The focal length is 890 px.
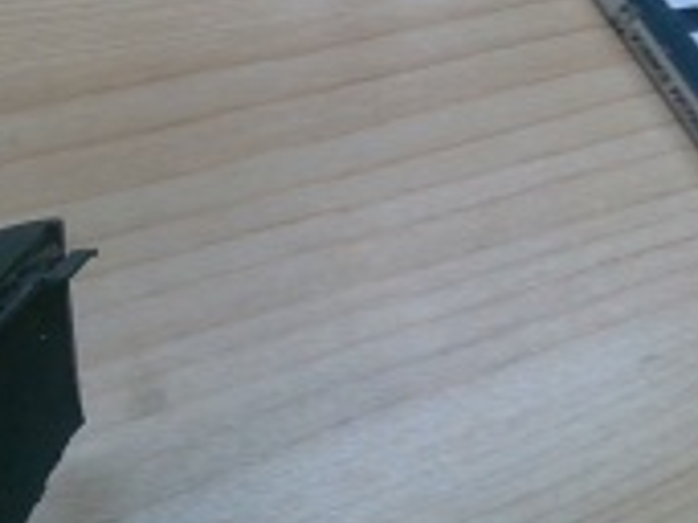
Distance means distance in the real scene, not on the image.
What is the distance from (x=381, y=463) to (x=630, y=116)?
0.326 ft

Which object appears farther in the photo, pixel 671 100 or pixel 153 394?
pixel 671 100

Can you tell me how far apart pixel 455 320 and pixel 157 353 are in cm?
5.3

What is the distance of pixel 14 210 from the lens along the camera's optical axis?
0.154 m

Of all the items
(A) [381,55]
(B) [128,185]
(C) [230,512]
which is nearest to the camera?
(C) [230,512]

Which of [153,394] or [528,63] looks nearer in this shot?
[153,394]

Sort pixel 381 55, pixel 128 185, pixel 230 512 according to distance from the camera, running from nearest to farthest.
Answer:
pixel 230 512, pixel 128 185, pixel 381 55

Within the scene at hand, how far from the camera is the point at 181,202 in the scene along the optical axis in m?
0.162

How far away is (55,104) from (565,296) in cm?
10.4

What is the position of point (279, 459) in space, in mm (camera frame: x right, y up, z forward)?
(-11, -31, 142)

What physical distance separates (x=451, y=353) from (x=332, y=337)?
0.070ft

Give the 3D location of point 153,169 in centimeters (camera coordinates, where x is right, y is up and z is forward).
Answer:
(-3.7, 1.7, 16.4)

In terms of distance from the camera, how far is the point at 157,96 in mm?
173

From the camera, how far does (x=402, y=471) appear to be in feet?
0.478

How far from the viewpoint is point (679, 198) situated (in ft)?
0.614

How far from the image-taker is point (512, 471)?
150mm

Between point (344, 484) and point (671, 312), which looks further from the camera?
point (671, 312)

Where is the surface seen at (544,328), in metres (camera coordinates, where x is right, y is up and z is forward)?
(0.036, -0.012, 0.165)

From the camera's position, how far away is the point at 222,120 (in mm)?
173

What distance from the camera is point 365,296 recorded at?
161 millimetres

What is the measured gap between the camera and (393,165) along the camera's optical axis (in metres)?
0.177

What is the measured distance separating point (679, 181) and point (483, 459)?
79 mm

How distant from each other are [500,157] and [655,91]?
4.5cm
